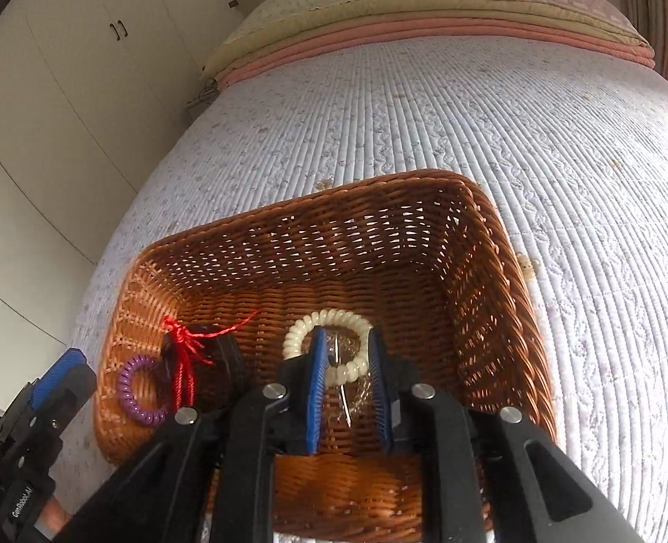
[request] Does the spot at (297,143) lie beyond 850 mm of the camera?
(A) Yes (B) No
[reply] (B) No
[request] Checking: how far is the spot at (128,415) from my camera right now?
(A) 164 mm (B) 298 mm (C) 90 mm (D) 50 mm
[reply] (A) 164 mm
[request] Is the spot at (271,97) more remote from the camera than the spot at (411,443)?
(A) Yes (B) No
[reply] (A) Yes
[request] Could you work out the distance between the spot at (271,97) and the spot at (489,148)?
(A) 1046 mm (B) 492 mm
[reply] (B) 492 mm
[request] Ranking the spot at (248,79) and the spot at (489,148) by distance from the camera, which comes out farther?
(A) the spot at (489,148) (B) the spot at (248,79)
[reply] (B) the spot at (248,79)
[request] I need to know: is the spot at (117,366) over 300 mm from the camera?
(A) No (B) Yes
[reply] (A) No
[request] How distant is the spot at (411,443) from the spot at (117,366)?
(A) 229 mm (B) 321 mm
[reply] (A) 229 mm
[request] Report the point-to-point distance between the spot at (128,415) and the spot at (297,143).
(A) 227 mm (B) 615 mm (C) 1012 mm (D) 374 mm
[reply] (D) 374 mm
